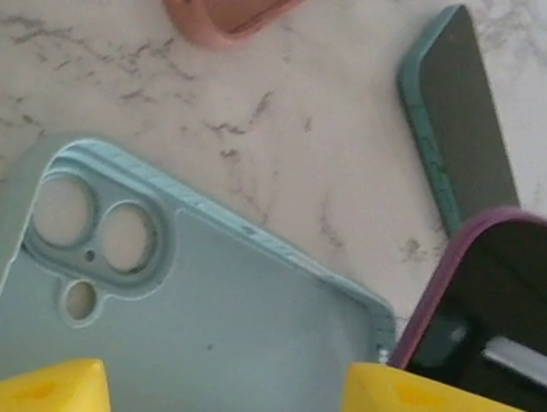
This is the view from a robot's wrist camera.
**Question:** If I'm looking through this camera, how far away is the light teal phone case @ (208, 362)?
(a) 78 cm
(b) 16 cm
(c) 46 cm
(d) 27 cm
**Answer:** (b) 16 cm

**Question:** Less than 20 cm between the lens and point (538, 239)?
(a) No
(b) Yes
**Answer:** (b) Yes

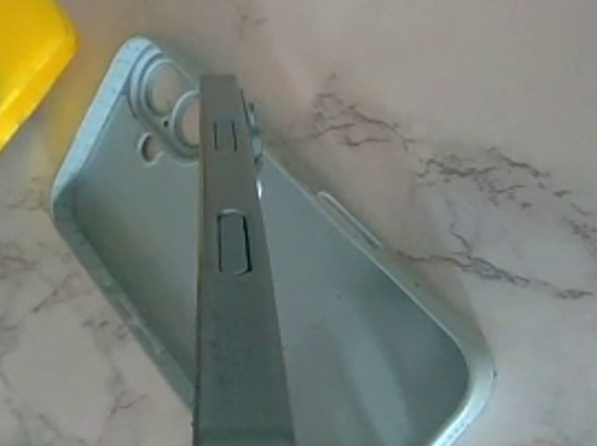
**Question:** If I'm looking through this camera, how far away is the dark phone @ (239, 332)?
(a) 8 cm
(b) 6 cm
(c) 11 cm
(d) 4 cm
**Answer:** (a) 8 cm

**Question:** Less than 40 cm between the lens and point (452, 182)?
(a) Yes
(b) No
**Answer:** (a) Yes

